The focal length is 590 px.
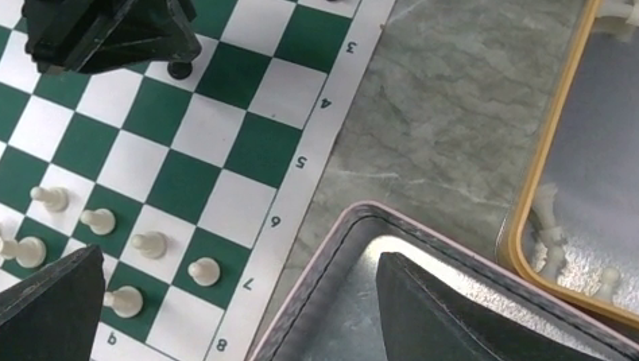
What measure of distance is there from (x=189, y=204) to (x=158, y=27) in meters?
0.105

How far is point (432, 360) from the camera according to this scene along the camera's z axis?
103 millimetres

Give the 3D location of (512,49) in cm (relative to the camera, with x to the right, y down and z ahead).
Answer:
(10.5, -7.2, 33.4)

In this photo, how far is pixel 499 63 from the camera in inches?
13.11

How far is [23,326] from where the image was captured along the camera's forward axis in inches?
3.71

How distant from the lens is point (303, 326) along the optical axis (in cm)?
31.4

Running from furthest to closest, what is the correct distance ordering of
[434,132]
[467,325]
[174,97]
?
[174,97] > [434,132] > [467,325]

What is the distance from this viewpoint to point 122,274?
1.103ft

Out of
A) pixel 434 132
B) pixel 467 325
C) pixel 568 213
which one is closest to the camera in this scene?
pixel 467 325

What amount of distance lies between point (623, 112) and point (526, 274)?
11.5cm

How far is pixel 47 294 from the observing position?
106 millimetres

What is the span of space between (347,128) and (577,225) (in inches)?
5.07

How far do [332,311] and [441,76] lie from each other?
14.4 centimetres

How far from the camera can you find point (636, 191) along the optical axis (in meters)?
0.306

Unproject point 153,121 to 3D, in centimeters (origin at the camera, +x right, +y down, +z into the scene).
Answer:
(-10.4, -3.6, 35.6)

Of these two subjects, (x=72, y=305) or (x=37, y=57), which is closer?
(x=72, y=305)

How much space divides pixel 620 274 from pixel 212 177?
0.219 m

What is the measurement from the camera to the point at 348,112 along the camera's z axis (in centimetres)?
34.0

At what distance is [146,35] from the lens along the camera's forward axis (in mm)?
290

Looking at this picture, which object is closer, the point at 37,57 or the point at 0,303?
the point at 0,303

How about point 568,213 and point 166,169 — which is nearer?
point 568,213

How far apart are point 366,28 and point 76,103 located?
0.190 m

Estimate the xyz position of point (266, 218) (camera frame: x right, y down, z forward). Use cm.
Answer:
(-3.1, 2.2, 33.1)
